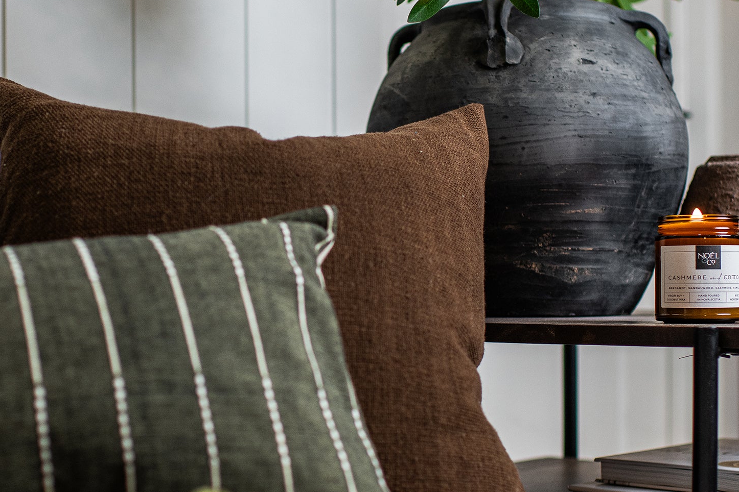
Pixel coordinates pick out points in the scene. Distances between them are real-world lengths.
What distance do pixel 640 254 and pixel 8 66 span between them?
0.76 meters

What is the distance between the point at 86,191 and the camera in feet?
2.91

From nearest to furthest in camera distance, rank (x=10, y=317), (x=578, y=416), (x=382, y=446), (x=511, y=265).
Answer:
(x=10, y=317) < (x=382, y=446) < (x=511, y=265) < (x=578, y=416)

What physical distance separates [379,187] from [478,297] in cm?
14

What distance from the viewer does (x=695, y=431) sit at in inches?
39.1

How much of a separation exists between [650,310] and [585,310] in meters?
0.86

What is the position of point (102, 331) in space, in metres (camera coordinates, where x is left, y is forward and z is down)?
(0.16, 0.64, 0.05)

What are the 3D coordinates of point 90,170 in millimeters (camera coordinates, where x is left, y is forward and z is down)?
(226, 895, -61)

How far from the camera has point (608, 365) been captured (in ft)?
7.13

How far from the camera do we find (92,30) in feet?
4.52

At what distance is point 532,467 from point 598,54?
657mm

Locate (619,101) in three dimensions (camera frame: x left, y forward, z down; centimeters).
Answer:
(-27, 127, -16)

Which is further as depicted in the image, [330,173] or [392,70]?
[392,70]

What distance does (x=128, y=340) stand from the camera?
647 millimetres

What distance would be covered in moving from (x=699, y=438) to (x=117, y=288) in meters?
0.56

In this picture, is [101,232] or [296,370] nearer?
[296,370]

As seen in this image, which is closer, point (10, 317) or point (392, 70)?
point (10, 317)

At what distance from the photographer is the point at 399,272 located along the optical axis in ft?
2.96

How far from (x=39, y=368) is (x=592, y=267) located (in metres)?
0.78

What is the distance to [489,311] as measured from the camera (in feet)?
4.29

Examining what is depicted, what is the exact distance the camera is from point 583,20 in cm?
131

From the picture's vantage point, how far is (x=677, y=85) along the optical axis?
2.29m

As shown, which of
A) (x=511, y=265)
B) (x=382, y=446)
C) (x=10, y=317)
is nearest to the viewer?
(x=10, y=317)
